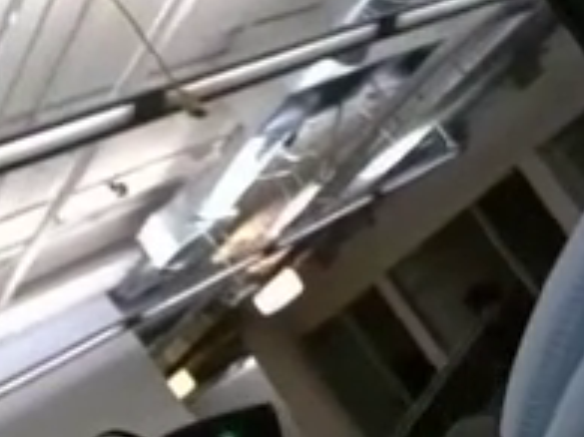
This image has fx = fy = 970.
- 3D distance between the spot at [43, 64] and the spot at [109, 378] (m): 2.30
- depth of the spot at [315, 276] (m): 5.38
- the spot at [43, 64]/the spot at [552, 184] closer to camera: spot at [43, 64]
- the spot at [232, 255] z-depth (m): 5.44
